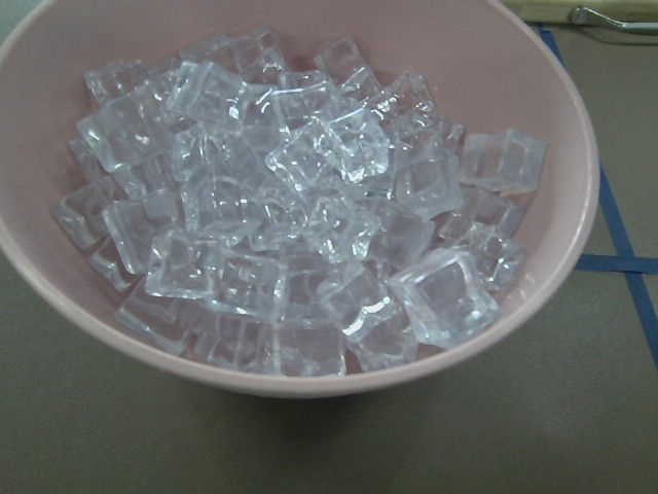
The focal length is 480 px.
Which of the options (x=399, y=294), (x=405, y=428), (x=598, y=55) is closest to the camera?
(x=399, y=294)

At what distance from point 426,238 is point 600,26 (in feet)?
1.000

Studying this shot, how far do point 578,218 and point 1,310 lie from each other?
234mm

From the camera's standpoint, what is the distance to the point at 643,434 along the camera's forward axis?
0.213 metres

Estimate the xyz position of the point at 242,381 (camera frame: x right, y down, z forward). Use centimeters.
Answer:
(-2.0, 3.0, 11.0)

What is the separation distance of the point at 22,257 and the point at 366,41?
18.7 cm

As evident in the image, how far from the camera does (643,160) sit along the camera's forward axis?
0.303 metres

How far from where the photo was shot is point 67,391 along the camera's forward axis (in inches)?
7.73

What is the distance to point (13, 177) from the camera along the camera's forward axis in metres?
0.152

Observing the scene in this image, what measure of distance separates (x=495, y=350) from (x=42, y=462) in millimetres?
196

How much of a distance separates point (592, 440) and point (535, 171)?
0.123 meters

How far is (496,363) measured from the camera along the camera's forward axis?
222mm

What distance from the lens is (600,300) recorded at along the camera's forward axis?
24.6 cm

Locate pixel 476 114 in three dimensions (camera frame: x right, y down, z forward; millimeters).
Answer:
(67, -62, 219)

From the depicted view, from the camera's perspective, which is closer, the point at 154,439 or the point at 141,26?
the point at 154,439

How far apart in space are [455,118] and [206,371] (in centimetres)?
17.3

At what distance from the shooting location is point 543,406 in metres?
0.214

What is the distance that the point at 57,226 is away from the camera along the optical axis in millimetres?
163

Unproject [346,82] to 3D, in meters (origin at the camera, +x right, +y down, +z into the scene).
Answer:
(0.009, -0.082, 0.235)

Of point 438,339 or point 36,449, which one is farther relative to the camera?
point 36,449

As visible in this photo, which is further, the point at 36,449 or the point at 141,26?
the point at 141,26

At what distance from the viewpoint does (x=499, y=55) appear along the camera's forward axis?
0.673ft

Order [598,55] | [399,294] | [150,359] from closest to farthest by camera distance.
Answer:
1. [150,359]
2. [399,294]
3. [598,55]
